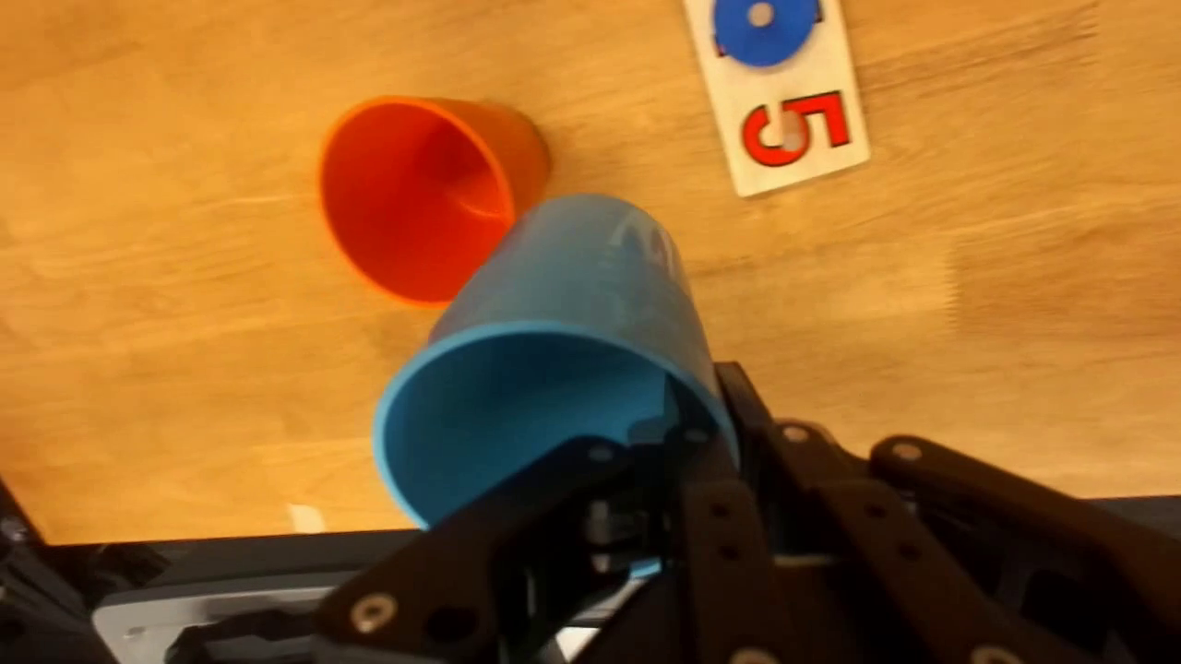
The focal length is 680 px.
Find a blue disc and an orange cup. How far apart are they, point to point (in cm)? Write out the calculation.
Blue disc: at (760, 47), depth ≈ 25.9 cm
Orange cup: at (432, 162), depth ≈ 31.5 cm
Difference across the image ≈ 14.2 cm
Depth difference = 31.5 - 25.9 = 5.6 cm
Total distance = √(difference across the image² + depth difference²) = √(14.2² + 5.6²) = 15.3 cm
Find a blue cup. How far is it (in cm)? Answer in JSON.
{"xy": [579, 316], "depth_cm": 12.3}
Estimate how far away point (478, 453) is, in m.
0.170
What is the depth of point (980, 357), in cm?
31.0
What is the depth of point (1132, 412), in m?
0.305
